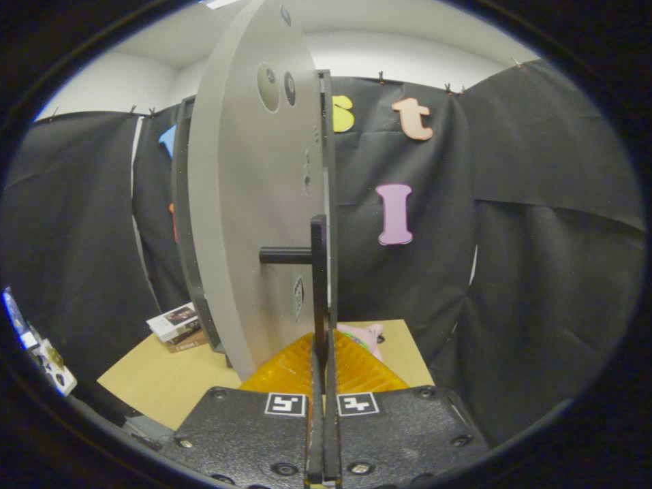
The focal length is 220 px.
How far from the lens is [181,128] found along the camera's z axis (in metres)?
0.395

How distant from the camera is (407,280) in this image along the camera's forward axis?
1.029m

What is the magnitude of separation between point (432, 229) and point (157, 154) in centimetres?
153.6

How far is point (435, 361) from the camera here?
1.122m

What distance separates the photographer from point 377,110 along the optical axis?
0.850 metres

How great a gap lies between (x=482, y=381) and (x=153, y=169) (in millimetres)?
2174

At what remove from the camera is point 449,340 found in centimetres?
108.9

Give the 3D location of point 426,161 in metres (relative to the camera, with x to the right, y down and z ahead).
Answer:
(0.463, -0.441, 0.885)

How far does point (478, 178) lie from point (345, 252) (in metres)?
0.775

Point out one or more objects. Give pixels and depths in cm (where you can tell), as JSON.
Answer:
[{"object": "cabinet door", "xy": [246, 224]}, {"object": "short dark peg", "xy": [285, 255]}, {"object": "light wooden desk", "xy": [176, 381], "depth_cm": 46.8}, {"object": "pink shoe", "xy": [367, 338], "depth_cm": 67.5}]

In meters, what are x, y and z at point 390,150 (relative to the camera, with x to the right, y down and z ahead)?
(0.288, -0.482, 0.891)

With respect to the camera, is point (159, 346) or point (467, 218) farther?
point (467, 218)

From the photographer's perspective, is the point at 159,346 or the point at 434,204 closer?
the point at 159,346

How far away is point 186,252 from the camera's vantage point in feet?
1.589

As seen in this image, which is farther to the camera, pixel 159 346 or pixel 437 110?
pixel 437 110

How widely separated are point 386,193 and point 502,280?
686 mm

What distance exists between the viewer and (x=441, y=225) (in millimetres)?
953

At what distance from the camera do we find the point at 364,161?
2.979ft
